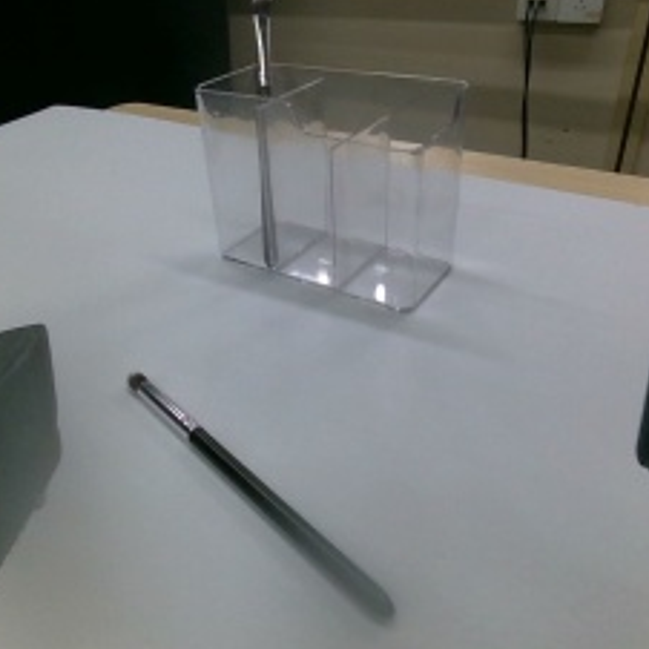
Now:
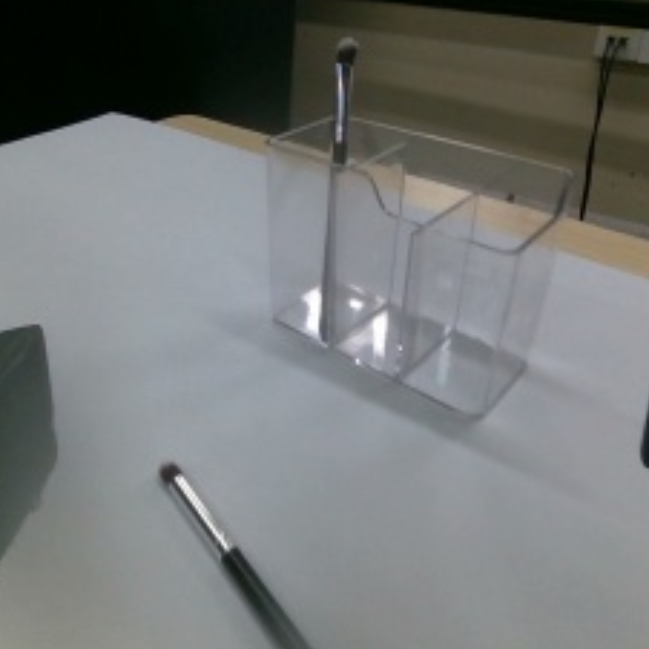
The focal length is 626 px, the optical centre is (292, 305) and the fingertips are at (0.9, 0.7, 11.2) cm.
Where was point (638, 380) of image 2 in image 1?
[570, 275]
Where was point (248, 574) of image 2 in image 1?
[212, 444]
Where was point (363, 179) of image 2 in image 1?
[283, 106]
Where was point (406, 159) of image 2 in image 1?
[323, 91]
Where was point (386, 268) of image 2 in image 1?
[319, 195]
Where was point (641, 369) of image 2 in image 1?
[573, 267]
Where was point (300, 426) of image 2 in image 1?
[252, 336]
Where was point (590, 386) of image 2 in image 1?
[518, 281]
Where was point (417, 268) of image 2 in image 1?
[340, 181]
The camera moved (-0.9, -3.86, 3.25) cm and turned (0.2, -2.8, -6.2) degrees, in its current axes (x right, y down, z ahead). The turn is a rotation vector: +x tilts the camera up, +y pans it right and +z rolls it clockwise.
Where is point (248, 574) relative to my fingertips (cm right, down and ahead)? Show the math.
Same point in image 1: (212, 444)
Lens distortion: small
With the camera's turn undone = (212, 444) rotated by (-0.2, 2.8, 6.2) degrees = (228, 438)
Parallax in y = 438 - 574 = -136 px
Pixels from centre = 438 - 305 = 133 px
Depth = (focal length * move down - pixels from centre * move ahead) / parallax = (626 * (-3.86) - 133 * 3.25) / (-136) = (-2416.36 - 432.25) / (-136) = -2848.61 / (-136) = 20.9 cm
Right of the camera = (x - centre x) * depth / focal length = (248 - 292) * 20.9 / 626 = -1.5 cm
Down from the camera = (y - centre y) * depth / focal length = (574 - 305) * 20.9 / 626 = 9.0 cm
From the fingertips = (right, down, depth) - fingertips = (-1.5, 9.0, 20.9) - (0.9, 0.7, 11.2) = (-2.4, 8.3, 9.7) cm
Between the fingers? no
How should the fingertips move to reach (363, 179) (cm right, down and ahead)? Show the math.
Same point in image 1: (283, 106)
Lens distortion: small
With the camera's turn undone = (283, 106) rotated by (-0.2, 2.8, 6.2) degrees = (335, 110)
Parallax in y = 110 - 179 = -69 px
Pixels from centre = 110 - 305 = -195 px
Depth = (focal length * move down - pixels from centre * move ahead) / parallax = (626 * (-3.86) - (-195) * 3.25) / (-69) = (-2416.36 - (-633.75)) / (-69) = -1782.61 / (-69) = 25.8 cm
Right of the camera = (x - centre x) * depth / focal length = (363 - 292) * 25.8 / 626 = 2.9 cm
Down from the camera = (y - centre y) * depth / focal length = (179 - 305) * 25.8 / 626 = -5.2 cm
From the fingertips = (right, down, depth) - fingertips = (2.9, -5.2, 25.8) - (0.9, 0.7, 11.2) = (2.0, -5.9, 14.6) cm
Between the fingers? no
